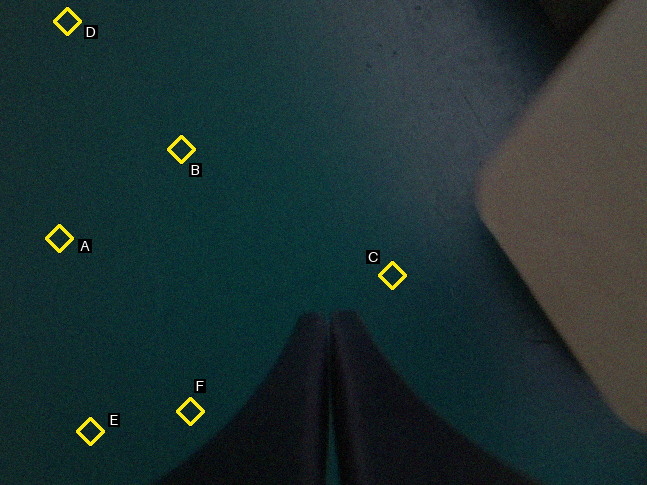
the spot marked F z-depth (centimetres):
33.3
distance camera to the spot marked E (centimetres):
35.3
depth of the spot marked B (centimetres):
33.7
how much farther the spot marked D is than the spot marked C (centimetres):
6.5
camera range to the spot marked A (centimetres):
36.3
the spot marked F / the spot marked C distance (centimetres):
15.6
